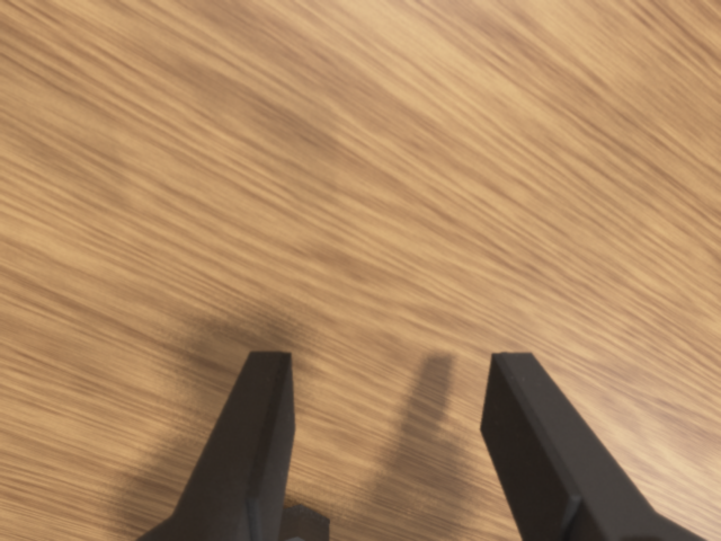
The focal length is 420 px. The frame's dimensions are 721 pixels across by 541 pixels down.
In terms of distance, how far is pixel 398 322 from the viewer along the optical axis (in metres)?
0.137

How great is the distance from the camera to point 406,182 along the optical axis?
0.119 metres

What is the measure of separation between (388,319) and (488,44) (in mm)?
82

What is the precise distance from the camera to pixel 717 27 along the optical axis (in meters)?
0.108

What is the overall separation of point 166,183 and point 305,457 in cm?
10.7

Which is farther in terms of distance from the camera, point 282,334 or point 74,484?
point 74,484

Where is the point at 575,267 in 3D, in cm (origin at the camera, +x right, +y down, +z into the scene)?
(6.7, -0.1, 13.3)

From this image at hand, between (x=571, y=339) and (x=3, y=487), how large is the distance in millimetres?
210

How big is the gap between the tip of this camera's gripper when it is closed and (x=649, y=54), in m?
0.109

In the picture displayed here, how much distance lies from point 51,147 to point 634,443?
0.218 meters

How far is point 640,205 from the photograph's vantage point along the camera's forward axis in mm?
126

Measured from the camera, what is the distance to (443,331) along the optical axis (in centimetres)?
13.9

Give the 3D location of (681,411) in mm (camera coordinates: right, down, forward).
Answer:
(120, 53, 159)

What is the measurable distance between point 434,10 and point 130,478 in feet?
0.598

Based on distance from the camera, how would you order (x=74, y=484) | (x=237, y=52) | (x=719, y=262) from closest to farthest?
(x=237, y=52) < (x=719, y=262) < (x=74, y=484)

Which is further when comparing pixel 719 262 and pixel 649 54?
pixel 719 262

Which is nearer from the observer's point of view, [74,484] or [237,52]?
[237,52]

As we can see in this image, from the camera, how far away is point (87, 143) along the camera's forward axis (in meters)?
0.111

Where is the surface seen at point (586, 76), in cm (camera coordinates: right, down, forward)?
(5.9, -5.1, 11.1)

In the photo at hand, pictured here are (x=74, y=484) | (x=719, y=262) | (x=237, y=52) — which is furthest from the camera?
(x=74, y=484)

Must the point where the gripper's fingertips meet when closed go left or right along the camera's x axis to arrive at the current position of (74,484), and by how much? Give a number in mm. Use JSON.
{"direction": "left", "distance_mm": 113}

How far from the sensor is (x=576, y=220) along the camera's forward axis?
0.126 metres

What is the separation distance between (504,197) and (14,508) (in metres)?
0.208

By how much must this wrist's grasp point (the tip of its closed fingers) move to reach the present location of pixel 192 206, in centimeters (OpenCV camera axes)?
(-5.4, -4.7, 1.6)

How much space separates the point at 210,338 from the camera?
0.136 m

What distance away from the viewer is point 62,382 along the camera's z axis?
13.9cm
